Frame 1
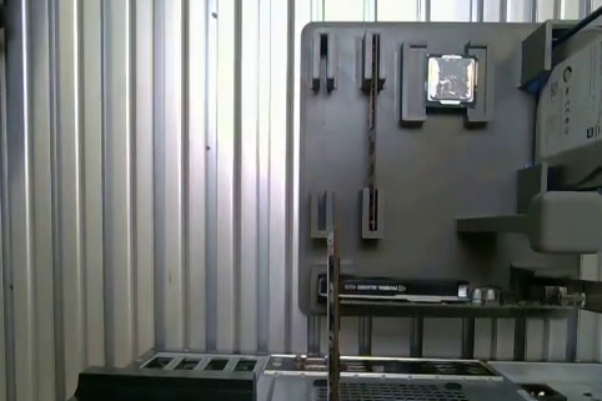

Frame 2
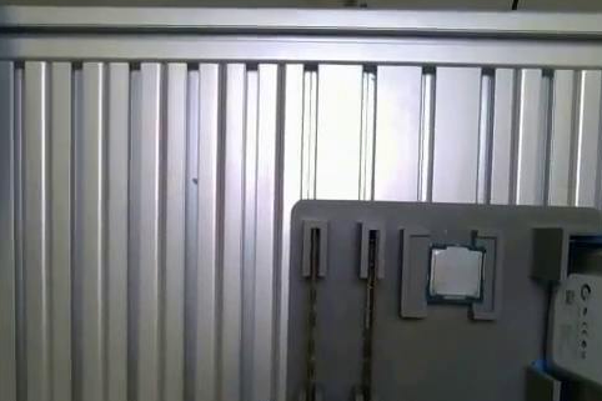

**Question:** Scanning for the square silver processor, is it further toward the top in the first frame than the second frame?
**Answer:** yes

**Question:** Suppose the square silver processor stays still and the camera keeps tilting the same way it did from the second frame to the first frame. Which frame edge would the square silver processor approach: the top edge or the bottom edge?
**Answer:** the top edge

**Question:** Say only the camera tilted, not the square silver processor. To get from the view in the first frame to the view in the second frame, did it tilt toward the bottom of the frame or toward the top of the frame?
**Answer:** toward the top of the frame

